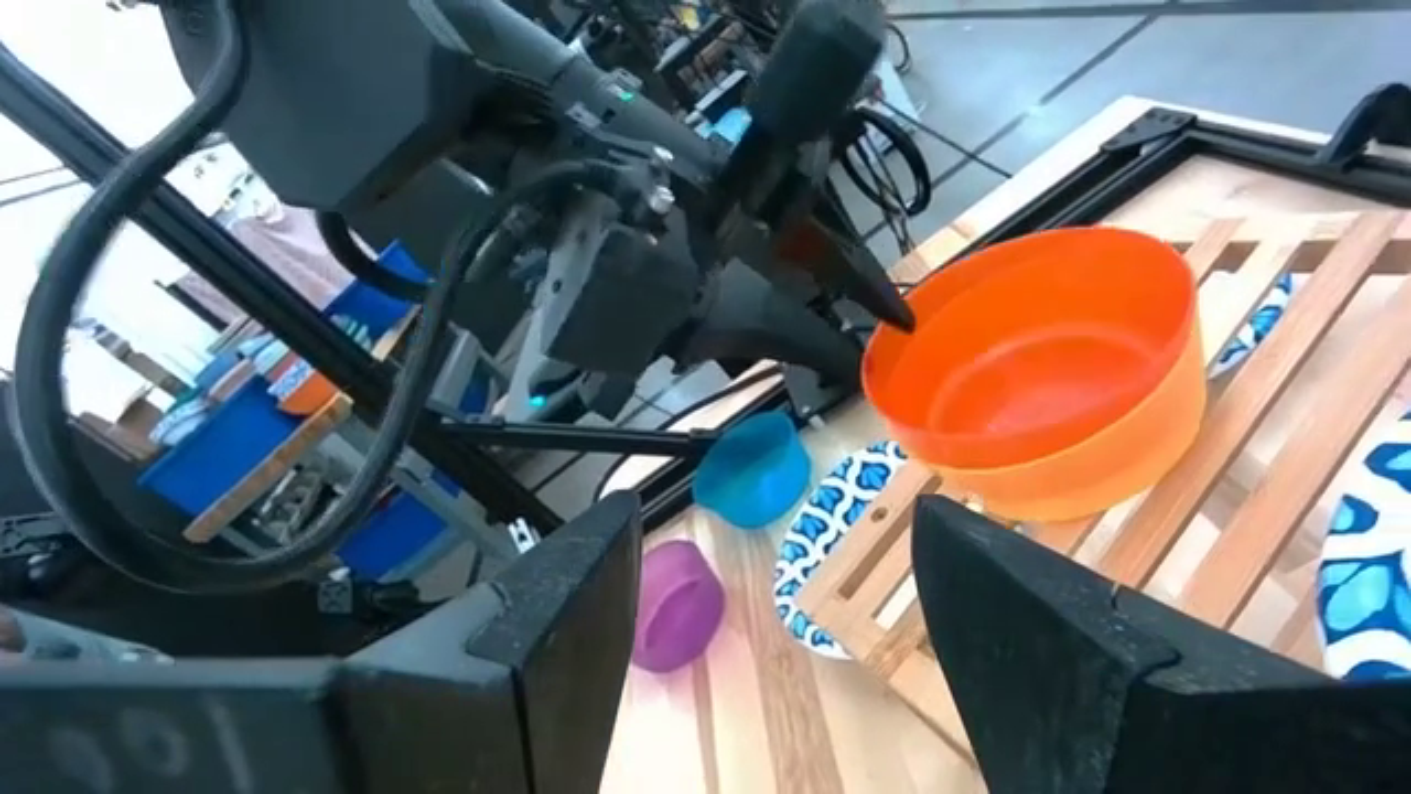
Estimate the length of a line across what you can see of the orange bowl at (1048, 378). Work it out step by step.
Actual size ≈ 11.9 cm
Edges: (1021, 236), (1047, 524)
Size in pixels = √((1047 − 1021)² + (524 − 236)²) = 289 px
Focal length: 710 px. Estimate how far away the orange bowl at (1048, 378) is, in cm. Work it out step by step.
Distance from the camera = focal length × actual size ÷ size in pixels = 710 × 11.9 ÷ 289 = 29.2 cm
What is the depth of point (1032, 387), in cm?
29.4
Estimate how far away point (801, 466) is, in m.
0.678
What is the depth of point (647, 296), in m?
0.223
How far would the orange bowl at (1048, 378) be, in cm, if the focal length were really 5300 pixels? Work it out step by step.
Distance from the camera = focal length × actual size ÷ size in pixels = 5300 × 11.9 ÷ 289 = 218.2 cm
